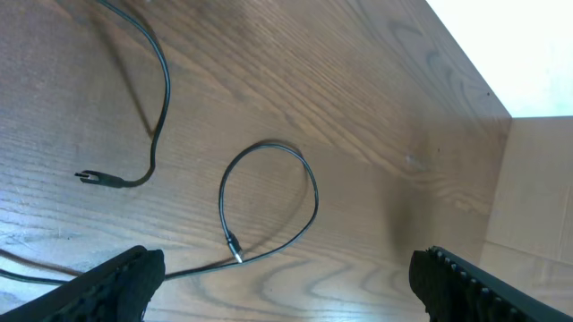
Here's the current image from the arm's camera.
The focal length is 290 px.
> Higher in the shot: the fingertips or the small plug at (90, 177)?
the small plug at (90, 177)
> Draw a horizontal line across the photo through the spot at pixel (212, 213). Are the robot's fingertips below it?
yes
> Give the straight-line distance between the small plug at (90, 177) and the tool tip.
25.2 cm
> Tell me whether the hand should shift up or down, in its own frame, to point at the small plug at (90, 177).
down
